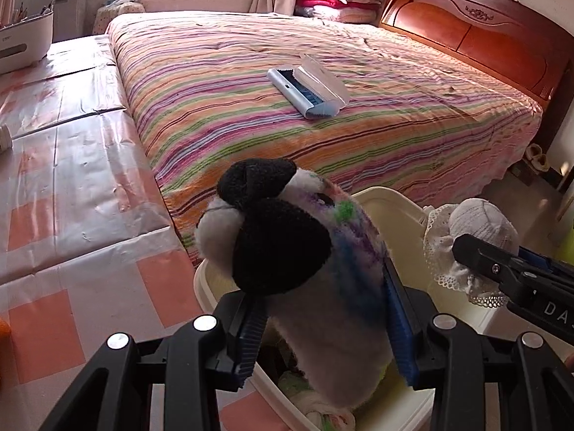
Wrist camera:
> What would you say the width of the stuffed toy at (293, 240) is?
4.7 cm
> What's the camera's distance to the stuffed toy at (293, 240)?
8.6 cm
